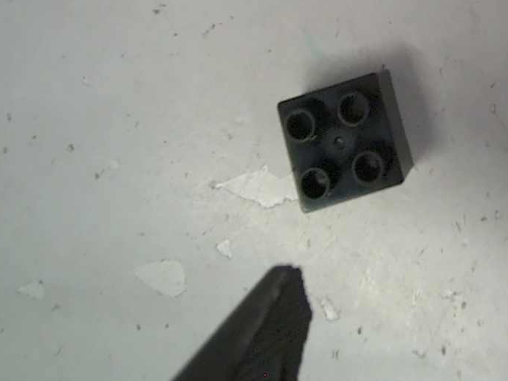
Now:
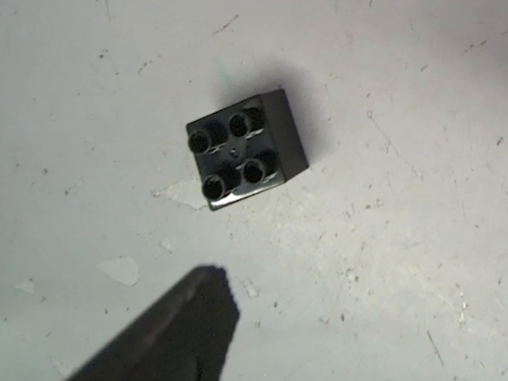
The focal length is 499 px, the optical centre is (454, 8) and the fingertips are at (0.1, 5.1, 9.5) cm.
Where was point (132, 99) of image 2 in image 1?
[193, 66]
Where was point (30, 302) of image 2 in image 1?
[38, 310]
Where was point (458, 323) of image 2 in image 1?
out of view
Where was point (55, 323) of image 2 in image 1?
[69, 339]
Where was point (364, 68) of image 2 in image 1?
[489, 53]
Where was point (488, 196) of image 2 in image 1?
out of view
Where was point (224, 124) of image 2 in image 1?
[331, 107]
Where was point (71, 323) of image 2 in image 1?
[90, 339]
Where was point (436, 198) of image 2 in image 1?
out of view
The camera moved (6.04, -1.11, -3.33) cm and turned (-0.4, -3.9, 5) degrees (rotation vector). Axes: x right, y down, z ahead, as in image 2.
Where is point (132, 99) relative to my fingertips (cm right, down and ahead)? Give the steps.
Same point in image 1: (193, 66)
Lens distortion: small
Without the rotation = (193, 66) rotated by (0.4, 3.9, -5) degrees = (241, 81)
Parallax in x = 241 - 132 = 109 px
Pixels from centre = 241 - 454 = -213 px
Depth = (focal length * move right - pixels from centre * move ahead) / parallax = (499 * 6.04 - (-213) * (-3.33)) / 109 = (3013.96 - 709.29) / 109 = 2304.67 / 109 = 21.1 cm
Right of the camera: about -13.6 cm
Down from the camera: about 3.6 cm
From the fingertips = (right, down, depth) - fingertips = (-13.6, 3.6, 21.1) - (0.1, 5.1, 9.5) = (-13.7, -1.5, 11.6) cm
Between the fingers? no
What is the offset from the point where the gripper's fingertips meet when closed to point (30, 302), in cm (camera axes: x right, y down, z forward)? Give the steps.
Same point in image 1: (38, 310)
Lens distortion: small
Without the rotation = (38, 310) rotated by (0.4, 3.9, -5) degrees = (120, 322)
Parallax in x = 120 - 30 = 90 px
Pixels from centre = 120 - 454 = -334 px
Depth = (focal length * move right - pixels from centre * move ahead) / parallax = (499 * 6.04 - (-334) * (-3.33)) / 90 = (3013.96 - 1112.22) / 90 = 1901.74 / 90 = 21.1 cm
Right of the camera: about -18.0 cm
Down from the camera: about 11.6 cm
From the fingertips = (right, down, depth) - fingertips = (-18.0, 11.6, 21.1) - (0.1, 5.1, 9.5) = (-18.1, 6.5, 11.6) cm
Between the fingers? no
